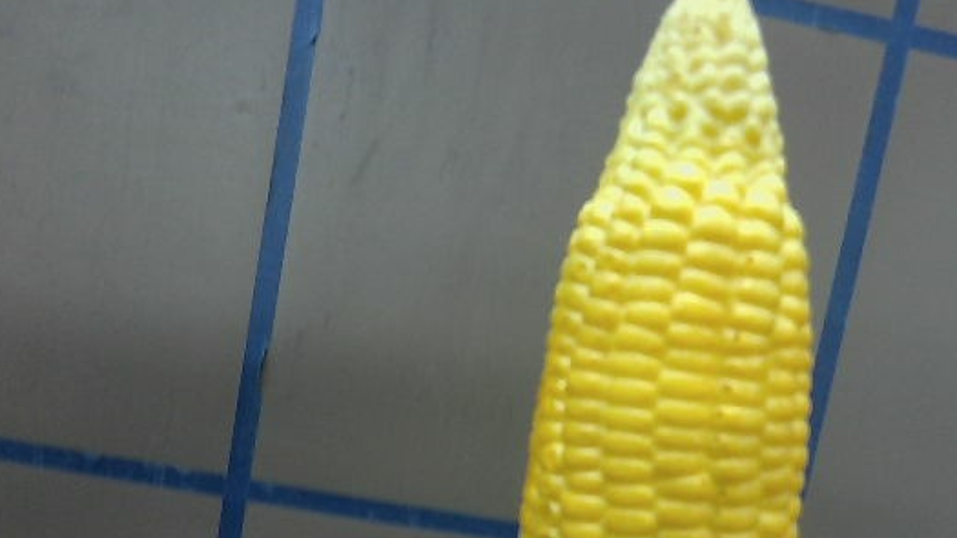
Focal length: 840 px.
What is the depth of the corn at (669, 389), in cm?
12.5
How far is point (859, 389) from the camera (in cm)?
36.6
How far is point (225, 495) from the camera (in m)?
0.356
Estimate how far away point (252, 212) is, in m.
0.342
